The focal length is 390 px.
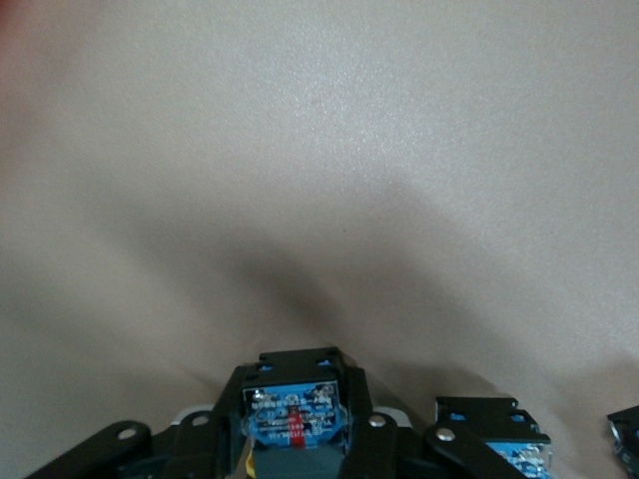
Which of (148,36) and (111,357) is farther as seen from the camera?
(111,357)

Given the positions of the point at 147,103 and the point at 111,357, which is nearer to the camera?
the point at 147,103

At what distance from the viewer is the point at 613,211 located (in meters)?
0.139

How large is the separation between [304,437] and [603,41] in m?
0.168

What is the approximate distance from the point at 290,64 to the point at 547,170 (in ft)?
0.328

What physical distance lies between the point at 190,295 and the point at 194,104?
0.245ft

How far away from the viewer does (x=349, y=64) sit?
0.137 metres

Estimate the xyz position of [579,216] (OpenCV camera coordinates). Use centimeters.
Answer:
(9.4, -1.0, 14.0)

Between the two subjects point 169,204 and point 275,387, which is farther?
point 169,204

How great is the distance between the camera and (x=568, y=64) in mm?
132

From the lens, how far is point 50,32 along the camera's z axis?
0.467ft

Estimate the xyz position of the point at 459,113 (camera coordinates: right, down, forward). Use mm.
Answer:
(49, -46, 137)

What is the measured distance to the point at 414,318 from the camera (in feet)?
0.497

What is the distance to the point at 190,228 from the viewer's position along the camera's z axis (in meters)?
0.152

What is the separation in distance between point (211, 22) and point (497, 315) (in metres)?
0.152

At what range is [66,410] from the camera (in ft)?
0.564

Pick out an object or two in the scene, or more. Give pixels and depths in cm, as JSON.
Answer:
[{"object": "red button", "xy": [295, 413], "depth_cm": 13.1}]

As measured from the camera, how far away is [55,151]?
150mm
